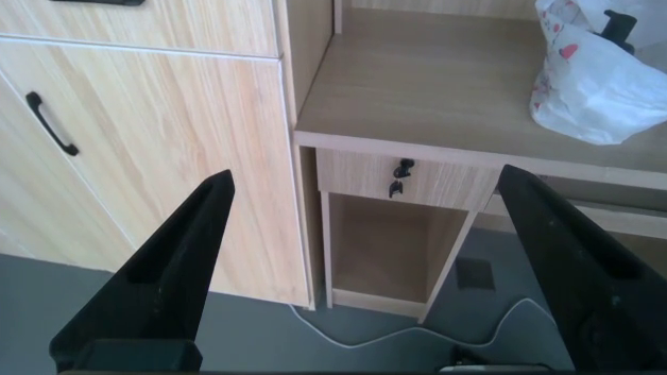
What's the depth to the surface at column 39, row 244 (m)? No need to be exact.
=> 0.94m
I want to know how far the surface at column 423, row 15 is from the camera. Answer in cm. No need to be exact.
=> 77cm
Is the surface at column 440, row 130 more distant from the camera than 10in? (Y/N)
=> Y
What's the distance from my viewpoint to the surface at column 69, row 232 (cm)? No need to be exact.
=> 85cm
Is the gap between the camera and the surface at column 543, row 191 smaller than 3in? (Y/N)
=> N
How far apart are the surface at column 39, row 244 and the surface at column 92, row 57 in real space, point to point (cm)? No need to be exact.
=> 75cm
